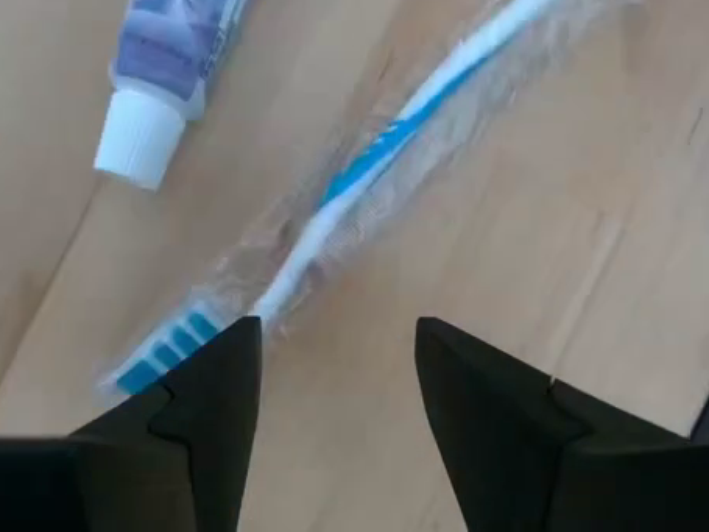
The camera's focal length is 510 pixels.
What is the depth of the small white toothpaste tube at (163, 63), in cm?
10.9
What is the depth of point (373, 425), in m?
0.148
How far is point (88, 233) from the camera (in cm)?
13.0
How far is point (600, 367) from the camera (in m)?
0.159
